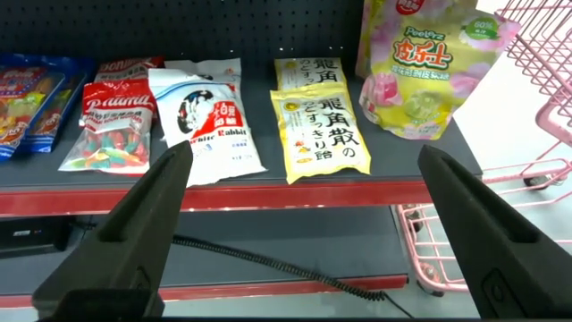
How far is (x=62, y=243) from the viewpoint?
0.78 metres

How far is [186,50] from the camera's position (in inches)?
21.28

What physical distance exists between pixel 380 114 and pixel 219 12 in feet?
1.02

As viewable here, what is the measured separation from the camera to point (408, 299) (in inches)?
27.63

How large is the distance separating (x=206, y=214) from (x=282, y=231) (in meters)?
0.21

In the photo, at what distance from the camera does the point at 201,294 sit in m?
0.68

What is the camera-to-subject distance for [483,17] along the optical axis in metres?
0.35

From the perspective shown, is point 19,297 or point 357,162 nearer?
point 357,162

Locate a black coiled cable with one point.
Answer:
[297,270]

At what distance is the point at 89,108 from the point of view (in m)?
0.46

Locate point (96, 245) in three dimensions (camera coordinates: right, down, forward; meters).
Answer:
(-0.049, 0.021, 0.077)

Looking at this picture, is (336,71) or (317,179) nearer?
(317,179)

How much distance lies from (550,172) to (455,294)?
0.47 m

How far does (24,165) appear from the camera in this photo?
16.83 inches

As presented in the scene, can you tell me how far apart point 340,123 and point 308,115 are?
0.05 meters

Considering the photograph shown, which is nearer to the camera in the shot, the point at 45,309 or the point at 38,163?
the point at 45,309

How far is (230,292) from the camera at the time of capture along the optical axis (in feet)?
2.23

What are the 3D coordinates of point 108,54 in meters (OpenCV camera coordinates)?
(-0.320, -0.205, 0.540)
